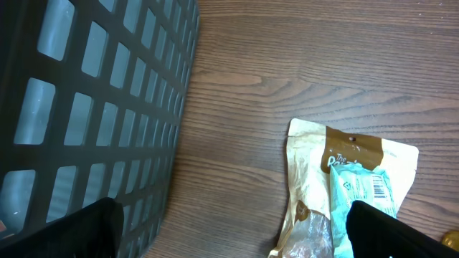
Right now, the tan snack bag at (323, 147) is 20.9 cm from the gripper tips.
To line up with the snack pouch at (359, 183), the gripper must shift right.
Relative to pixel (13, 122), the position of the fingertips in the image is lower.
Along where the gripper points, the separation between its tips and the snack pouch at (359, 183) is 12.5 cm.
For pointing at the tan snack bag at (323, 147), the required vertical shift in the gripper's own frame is down.
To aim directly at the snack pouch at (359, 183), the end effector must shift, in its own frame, down.
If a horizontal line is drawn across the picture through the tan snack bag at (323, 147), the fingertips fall below it.
